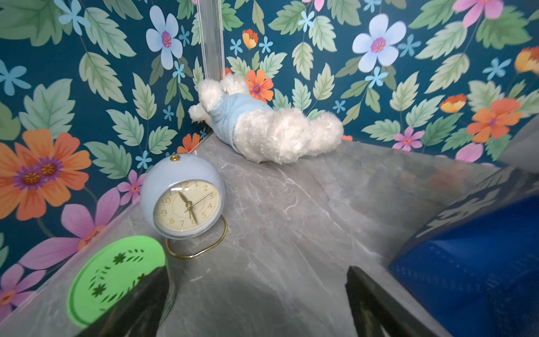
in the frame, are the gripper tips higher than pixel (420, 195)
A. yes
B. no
B

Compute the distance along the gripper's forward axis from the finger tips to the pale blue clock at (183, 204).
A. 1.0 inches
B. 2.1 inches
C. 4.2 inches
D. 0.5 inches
C

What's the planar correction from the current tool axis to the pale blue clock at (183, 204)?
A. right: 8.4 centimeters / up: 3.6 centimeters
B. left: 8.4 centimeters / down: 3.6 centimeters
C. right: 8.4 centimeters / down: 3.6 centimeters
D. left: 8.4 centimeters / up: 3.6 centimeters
B

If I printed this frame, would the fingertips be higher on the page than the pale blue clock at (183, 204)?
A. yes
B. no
B

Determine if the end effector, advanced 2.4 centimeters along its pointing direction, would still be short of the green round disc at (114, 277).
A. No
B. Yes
B

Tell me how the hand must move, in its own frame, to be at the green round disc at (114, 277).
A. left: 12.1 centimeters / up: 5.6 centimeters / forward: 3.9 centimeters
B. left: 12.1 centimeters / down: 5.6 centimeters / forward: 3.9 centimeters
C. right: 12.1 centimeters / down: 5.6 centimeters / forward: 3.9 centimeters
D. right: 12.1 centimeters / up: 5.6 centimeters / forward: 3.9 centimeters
B

